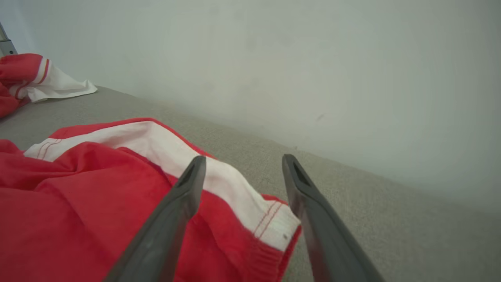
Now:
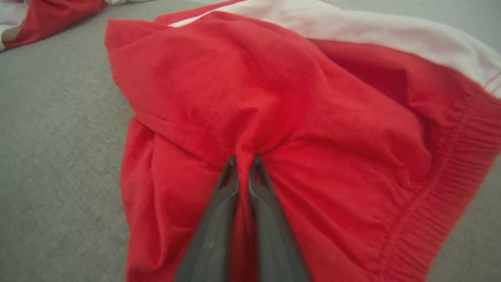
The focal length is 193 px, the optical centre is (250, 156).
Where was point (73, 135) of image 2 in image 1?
out of view
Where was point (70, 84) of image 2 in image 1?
out of view
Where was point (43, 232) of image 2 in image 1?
out of view
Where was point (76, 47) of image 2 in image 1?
out of view
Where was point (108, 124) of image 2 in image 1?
out of view
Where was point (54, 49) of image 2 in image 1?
out of view
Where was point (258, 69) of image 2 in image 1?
[74, 225]
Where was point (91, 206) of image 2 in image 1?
out of view
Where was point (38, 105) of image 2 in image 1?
out of view
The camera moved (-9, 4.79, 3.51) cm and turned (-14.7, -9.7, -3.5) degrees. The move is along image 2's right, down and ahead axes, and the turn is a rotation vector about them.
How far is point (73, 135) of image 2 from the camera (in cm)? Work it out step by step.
In image 1: out of view, so can't triangulate
Depth by eye: about 12.6 cm
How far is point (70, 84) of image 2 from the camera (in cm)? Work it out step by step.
In image 1: out of view, so can't triangulate
Depth by eye: about 15.5 cm
